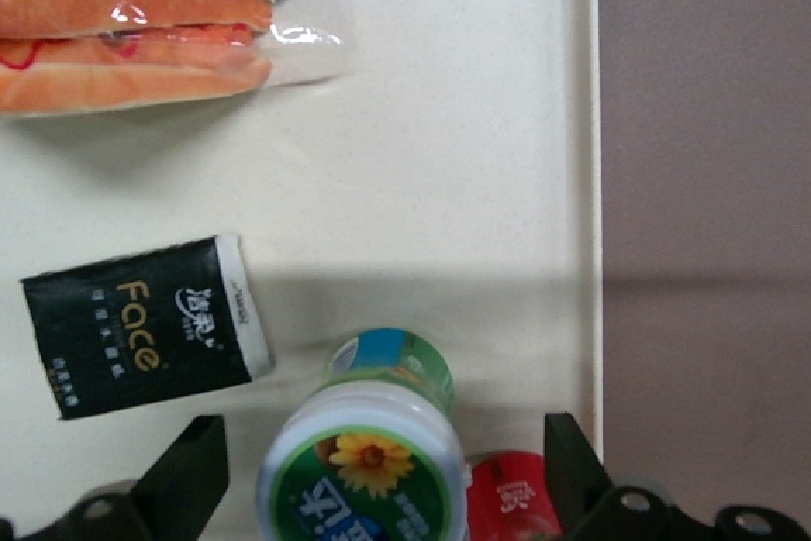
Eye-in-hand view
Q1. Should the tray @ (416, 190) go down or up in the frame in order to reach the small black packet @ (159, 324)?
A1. Down

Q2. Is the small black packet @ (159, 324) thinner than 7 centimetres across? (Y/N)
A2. Y

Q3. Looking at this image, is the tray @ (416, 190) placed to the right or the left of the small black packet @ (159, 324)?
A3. Right

